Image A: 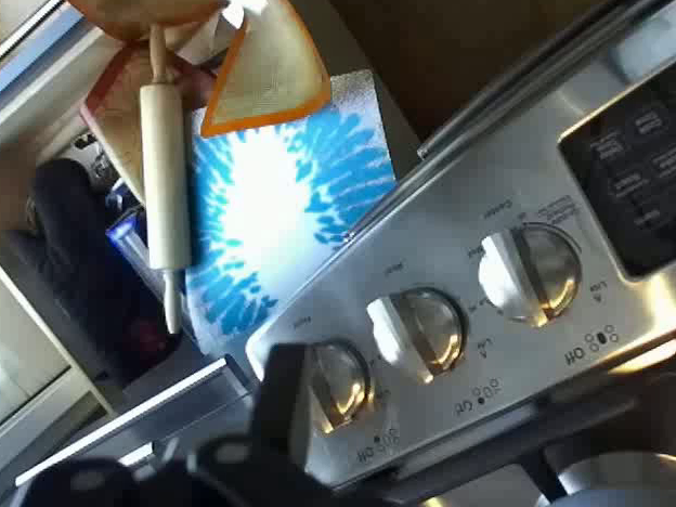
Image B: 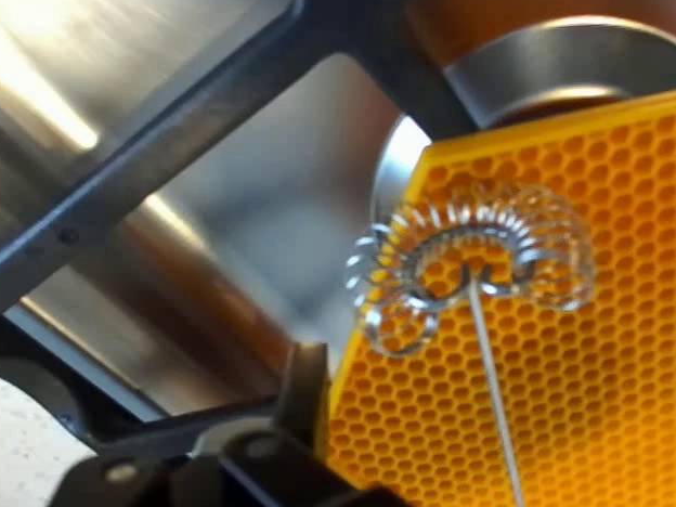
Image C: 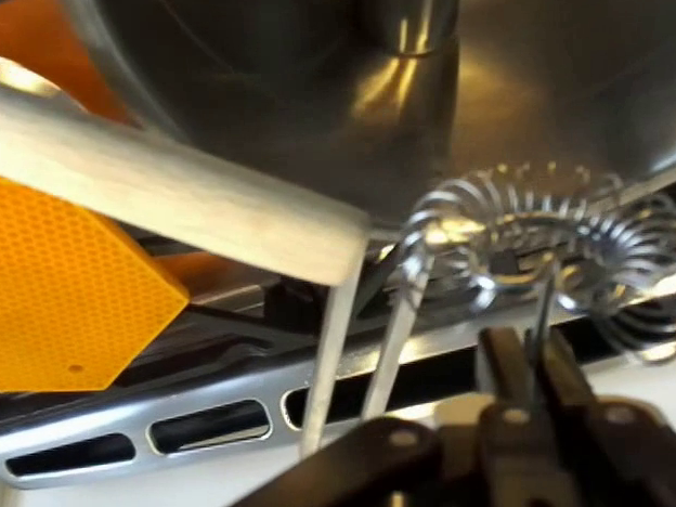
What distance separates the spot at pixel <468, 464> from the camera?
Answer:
0.121 m
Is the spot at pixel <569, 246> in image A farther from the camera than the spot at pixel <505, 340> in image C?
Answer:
yep
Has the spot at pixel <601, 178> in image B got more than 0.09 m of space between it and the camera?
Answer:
yep
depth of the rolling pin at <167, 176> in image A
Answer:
1.209 m
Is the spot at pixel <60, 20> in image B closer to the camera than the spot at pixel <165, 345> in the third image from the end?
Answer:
yep
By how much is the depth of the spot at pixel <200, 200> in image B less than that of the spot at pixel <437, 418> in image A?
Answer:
0.191 m
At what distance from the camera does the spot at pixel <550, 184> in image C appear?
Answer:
0.154 m
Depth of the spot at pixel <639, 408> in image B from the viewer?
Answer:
0.218 m
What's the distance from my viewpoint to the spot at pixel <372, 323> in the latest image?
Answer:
0.434 m
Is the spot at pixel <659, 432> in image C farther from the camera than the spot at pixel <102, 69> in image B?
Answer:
nope
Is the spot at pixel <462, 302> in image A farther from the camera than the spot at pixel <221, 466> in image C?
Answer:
nope
